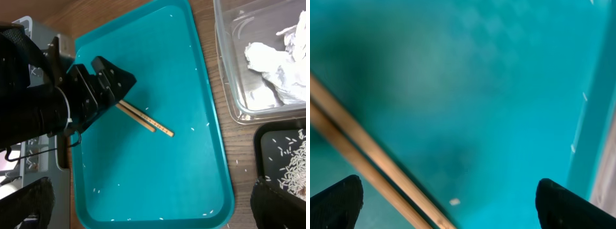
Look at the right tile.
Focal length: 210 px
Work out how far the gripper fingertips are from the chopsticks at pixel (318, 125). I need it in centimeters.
The chopsticks at pixel (318, 125) is 8cm away.

